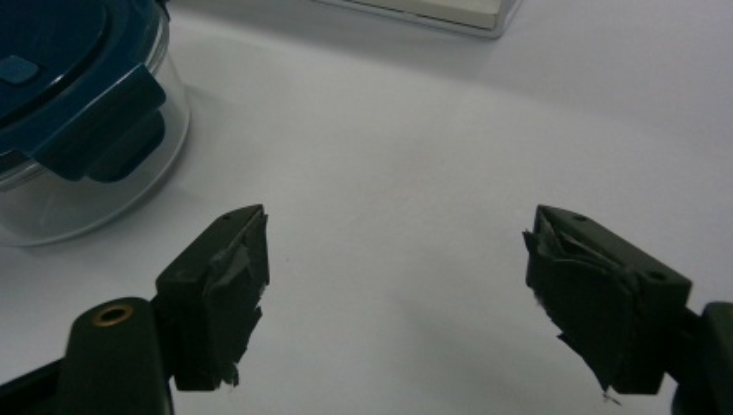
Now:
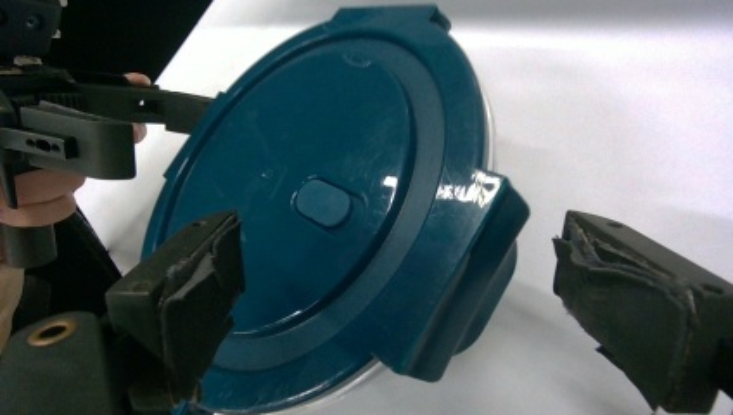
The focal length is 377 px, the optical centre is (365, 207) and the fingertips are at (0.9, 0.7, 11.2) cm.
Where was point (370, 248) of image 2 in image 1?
[39, 97]
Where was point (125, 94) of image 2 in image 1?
out of view
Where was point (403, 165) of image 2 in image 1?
[87, 53]
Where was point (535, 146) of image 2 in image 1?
[233, 102]
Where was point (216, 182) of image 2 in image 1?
out of view
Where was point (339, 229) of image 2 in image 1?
[23, 86]
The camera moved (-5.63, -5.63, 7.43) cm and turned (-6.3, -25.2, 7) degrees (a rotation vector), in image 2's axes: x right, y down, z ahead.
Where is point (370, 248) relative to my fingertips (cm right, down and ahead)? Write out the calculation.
Match in image 1: (39, 97)
Lens distortion: small
With the camera's turn undone = (39, 97) rotated by (6.3, 25.2, -7) degrees = (244, 105)
Shift in y = 105 - 248 = -143 px
Pixels from centre = 105 - 207 = -102 px
Depth = (focal length * move down - pixels from centre * move ahead) / shift = (377 * (-5.63) - (-102) * 7.43) / (-143) = (-2122.51 - (-757.86)) / (-143) = -1364.65 / (-143) = 9.5 cm
Right of the camera = (x - centre x) * depth / focal length = (370 - 365) * 9.5 / 377 = 0.1 cm
Down from the camera = (y - centre y) * depth / focal length = (248 - 207) * 9.5 / 377 = 1.0 cm
Offset = (right, down, depth) - fingertips = (0.1, 1.0, 9.5) - (0.9, 0.7, 11.2) = (-0.8, 0.3, -1.7) cm
Would the fingertips close on that exact spot? yes
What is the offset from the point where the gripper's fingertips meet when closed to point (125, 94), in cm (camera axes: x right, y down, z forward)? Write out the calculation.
Match in image 1: out of view, so can't triangulate
Estimated depth: about 20.5 cm
Right of the camera: about -13.2 cm
Down from the camera: about -6.2 cm
Offset = (right, down, depth) - fingertips = (-13.2, -6.2, 20.5) - (0.9, 0.7, 11.2) = (-14.1, -6.9, 9.3) cm
Would the fingertips close on that exact spot? no
